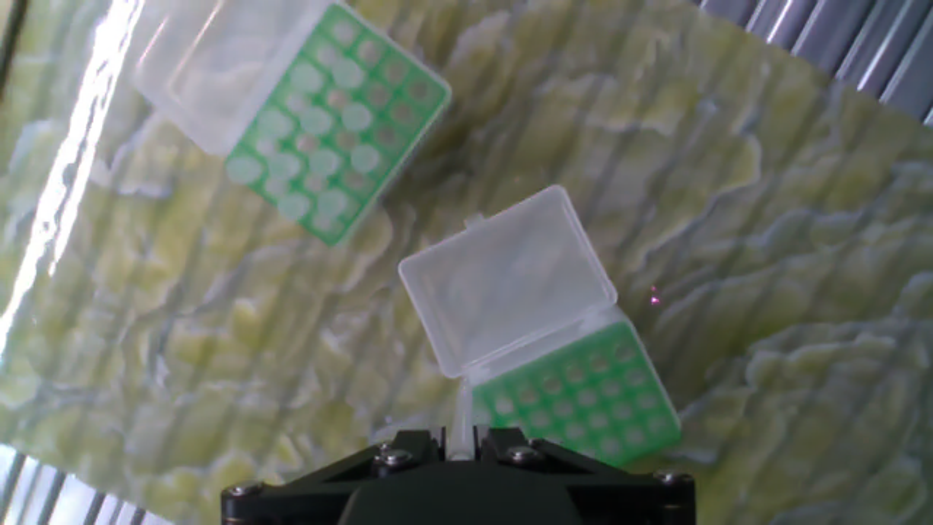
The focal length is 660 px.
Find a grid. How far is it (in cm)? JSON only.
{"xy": [354, 107], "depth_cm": 38.8}
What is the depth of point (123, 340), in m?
0.57
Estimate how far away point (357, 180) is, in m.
0.40
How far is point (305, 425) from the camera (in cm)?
58.6
